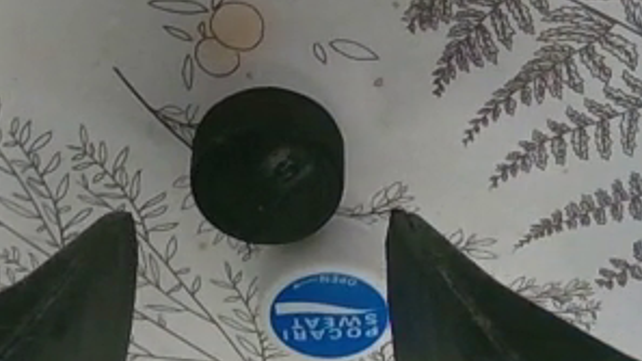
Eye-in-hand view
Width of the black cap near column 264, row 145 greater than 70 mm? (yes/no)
No
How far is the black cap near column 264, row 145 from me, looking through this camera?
15.5 cm
